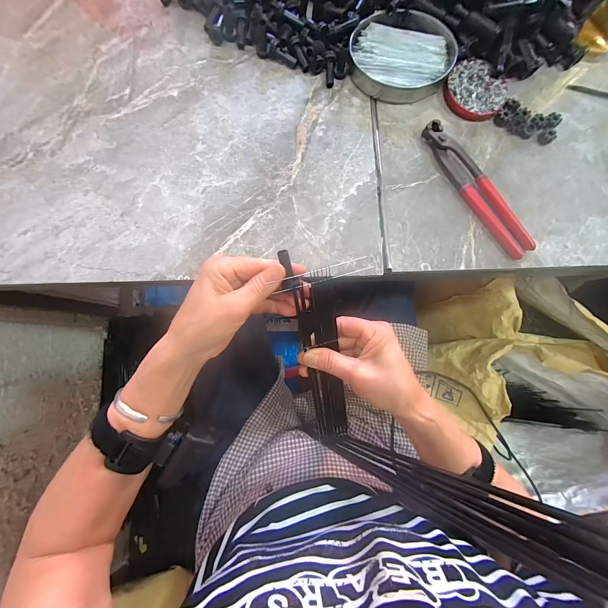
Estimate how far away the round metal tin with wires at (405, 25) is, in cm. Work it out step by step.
Opposite edges: (349, 54), (457, 54)
Real size across the line of sight ≈ 14.2 cm
Size in pixels = 457 − 349 = 108 px
Focal length ≈ 280 px
Distance from the camera = focal length × real size ÷ size in pixels = 280 × 14.2 ÷ 108 = 36.8 cm
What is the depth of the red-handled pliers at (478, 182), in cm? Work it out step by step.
Opposite edges: (426, 124), (524, 252)
Real size across the line of sight ≈ 20.2 cm
Size in pixels = √((524 − 426)² + (252 − 124)²) = 161 px
Distance from the camera = focal length × real size ÷ size in pixels = 280 × 20.2 ÷ 161 = 35.1 cm
